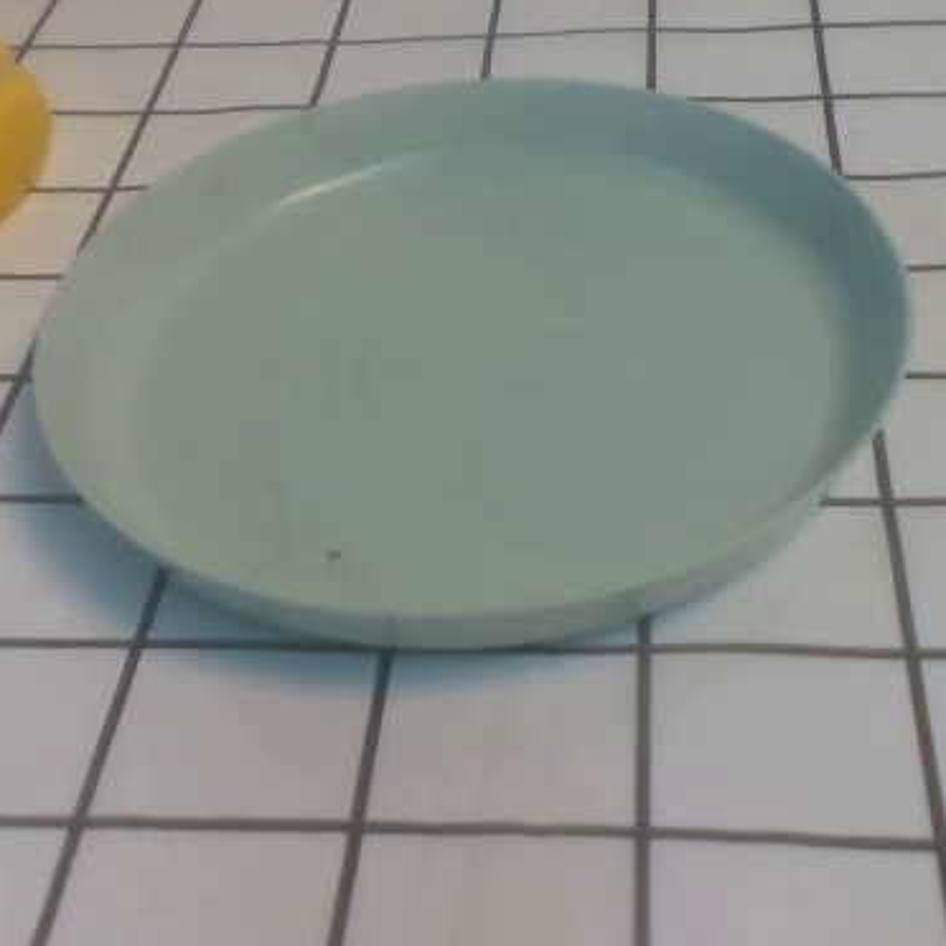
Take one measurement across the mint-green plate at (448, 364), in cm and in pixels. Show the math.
True size: about 19.5 cm
Edge pixels: (36, 363), (901, 363)
Apparent size = 901 - 36 = 865 px
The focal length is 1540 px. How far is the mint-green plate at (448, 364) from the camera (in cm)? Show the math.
Depth = focal length * true size / apparent size = 1540 * 19.5 / 865 = 34.7 cm
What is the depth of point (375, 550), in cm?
32.5
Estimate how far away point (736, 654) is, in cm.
30.2
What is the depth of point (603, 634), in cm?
30.9
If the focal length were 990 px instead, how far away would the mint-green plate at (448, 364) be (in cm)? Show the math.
Depth = focal length * true size / apparent size = 990 * 19.5 / 865 = 22.3 cm
